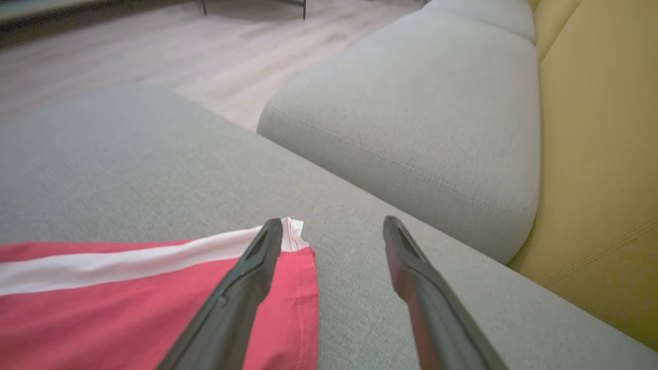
**What's the distance to the point at (444, 264) from the camera position?**
10.8 in

**Checking: how far is the point at (491, 217) from the point at (56, 80)?**
70.2 in

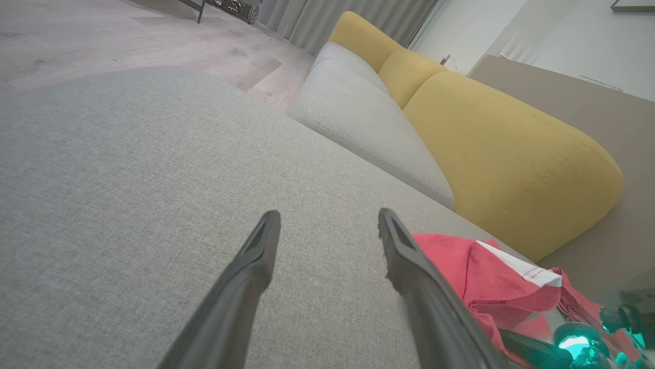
**What's the distance to the point at (402, 183) from the camera position?**
19.3 in

**Checking: how far is the point at (545, 47) from the point at (72, 15)?**
102.0 in

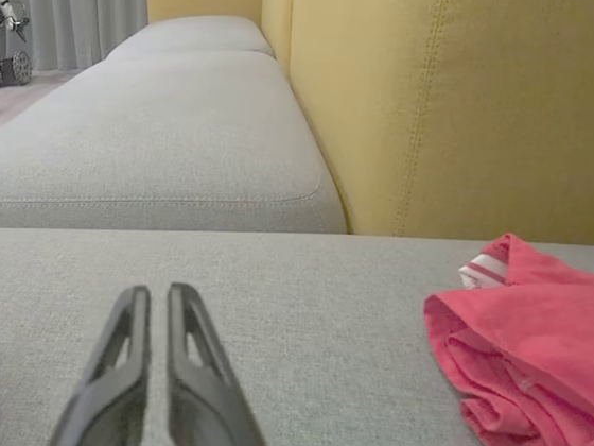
**What's the distance to the point at (65, 75) from the camera position?**
133.4 in

**Checking: how far is the point at (1, 163) from the point at (65, 75)?**
123.8 in

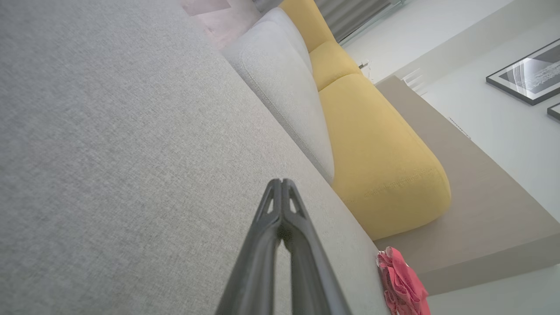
**What's the distance to the point at (173, 182) from the camera position?**
6.8 in

**Checking: how far is the point at (498, 148) from the point at (173, 182)?**
63.1 in

